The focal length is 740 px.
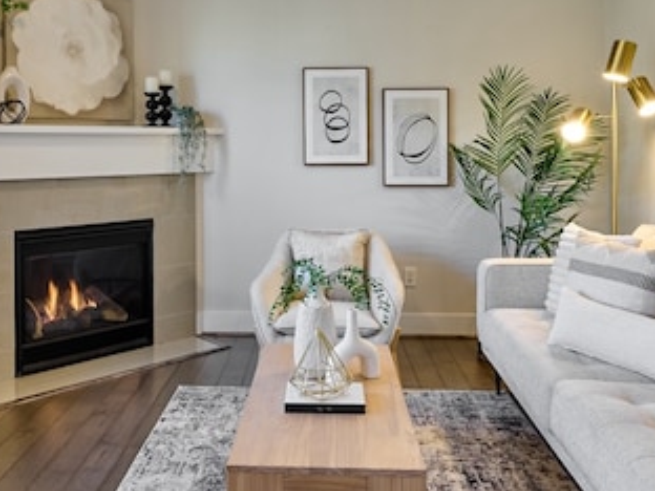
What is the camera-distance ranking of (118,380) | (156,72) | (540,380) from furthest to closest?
(156,72) > (118,380) > (540,380)

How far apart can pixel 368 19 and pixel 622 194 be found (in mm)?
1882

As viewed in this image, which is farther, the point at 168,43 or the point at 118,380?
the point at 168,43

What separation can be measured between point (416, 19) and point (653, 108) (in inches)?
61.5

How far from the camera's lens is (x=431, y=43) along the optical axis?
184 inches

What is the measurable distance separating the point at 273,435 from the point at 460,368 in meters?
2.28

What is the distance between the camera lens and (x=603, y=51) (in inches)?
185

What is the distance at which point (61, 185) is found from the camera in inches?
157

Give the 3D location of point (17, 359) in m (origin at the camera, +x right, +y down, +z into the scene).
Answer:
(-1.67, 0.62, 3.87)

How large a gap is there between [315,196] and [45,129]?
1.74 m

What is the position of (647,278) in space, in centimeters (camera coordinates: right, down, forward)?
(117, 12, 281)

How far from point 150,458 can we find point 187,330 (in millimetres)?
1923

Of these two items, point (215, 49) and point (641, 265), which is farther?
point (215, 49)

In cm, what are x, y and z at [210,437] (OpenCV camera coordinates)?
(-49, 80, 306)

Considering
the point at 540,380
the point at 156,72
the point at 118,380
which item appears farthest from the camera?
the point at 156,72

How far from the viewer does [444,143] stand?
4721 mm

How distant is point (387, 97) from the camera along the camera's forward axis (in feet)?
15.4

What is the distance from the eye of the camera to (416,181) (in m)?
4.73

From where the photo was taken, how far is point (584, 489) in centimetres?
232

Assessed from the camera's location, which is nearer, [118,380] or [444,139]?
[118,380]

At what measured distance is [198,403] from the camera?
3483 millimetres

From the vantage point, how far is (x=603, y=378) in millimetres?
2552

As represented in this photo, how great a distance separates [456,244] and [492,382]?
1158 millimetres
